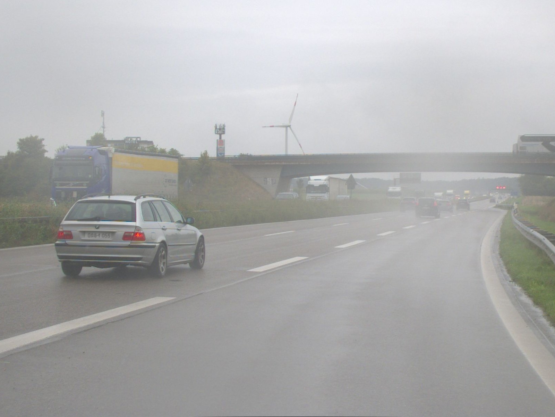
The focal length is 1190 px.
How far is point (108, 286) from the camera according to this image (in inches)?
721

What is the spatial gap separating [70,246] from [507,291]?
7.14 m

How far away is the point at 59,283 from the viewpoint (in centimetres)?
1841

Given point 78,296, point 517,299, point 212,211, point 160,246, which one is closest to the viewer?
point 78,296

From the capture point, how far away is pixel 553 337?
533 inches

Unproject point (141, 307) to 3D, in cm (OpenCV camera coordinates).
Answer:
(-173, 124, 1511)

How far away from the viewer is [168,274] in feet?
69.1

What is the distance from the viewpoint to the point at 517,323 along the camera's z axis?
1445 centimetres

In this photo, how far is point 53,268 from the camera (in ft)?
60.4

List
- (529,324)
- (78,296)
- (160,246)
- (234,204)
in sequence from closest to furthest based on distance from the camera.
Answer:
(529,324), (78,296), (160,246), (234,204)

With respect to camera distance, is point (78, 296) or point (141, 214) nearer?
point (78, 296)

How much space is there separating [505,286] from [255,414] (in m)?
12.9

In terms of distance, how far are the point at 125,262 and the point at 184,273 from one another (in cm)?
249

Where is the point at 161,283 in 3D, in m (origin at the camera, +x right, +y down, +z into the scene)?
(-1.87, 1.19, 19.18)

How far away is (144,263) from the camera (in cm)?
1897

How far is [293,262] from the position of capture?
997 inches

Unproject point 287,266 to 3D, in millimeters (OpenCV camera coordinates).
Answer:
(196, 1172, 24213)

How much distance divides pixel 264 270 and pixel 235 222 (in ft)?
107

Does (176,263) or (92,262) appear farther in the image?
(176,263)

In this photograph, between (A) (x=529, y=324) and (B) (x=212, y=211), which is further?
(B) (x=212, y=211)

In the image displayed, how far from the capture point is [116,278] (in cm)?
1847

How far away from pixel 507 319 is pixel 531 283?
5.32 metres

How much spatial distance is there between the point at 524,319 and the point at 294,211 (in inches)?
2188
